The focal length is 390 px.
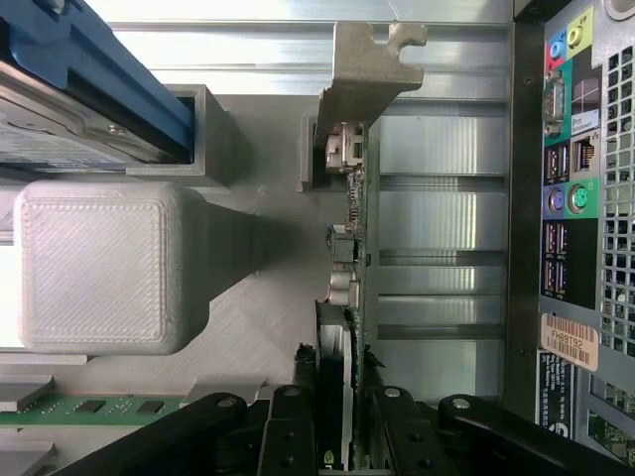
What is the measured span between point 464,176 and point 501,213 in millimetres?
28

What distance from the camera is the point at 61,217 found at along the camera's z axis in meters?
0.061

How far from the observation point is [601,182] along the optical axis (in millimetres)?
151

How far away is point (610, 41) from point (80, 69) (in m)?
0.180

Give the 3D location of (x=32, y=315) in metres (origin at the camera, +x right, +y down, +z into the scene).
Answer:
(-0.045, 0.012, 0.062)

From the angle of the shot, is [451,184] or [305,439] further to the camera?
[451,184]

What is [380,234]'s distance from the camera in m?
0.209

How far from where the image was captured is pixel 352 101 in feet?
0.372

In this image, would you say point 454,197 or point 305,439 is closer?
point 305,439

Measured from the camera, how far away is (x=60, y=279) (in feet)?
0.202

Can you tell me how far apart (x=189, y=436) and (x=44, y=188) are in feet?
0.193

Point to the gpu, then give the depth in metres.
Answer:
(355, 198), 0.140 metres

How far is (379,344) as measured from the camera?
0.691ft

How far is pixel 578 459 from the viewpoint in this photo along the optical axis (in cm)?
7.7

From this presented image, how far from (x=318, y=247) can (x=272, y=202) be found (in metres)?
0.033

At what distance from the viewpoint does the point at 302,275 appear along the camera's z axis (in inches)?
7.98

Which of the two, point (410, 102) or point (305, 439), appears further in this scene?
point (410, 102)

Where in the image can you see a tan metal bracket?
(361,69)

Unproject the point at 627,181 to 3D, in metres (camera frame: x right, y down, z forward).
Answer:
(0.112, -0.022, 0.139)
